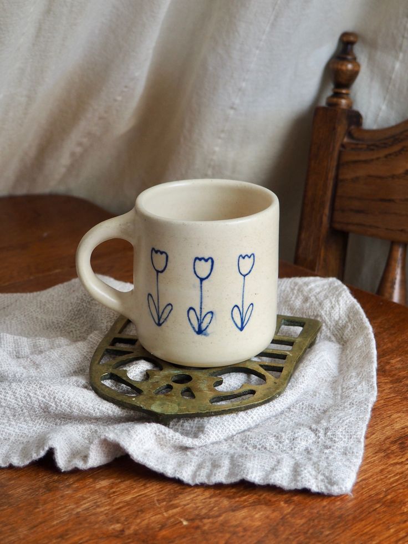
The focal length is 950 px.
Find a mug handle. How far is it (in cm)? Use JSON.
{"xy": [85, 261], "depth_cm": 58.2}
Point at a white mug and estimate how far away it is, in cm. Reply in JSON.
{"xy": [196, 270], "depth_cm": 53.9}
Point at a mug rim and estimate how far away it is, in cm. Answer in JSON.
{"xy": [204, 183], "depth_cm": 59.9}
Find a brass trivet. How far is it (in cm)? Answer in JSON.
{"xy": [194, 382], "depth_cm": 55.3}
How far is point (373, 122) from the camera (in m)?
0.795
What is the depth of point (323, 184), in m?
0.785
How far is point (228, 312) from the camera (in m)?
0.549
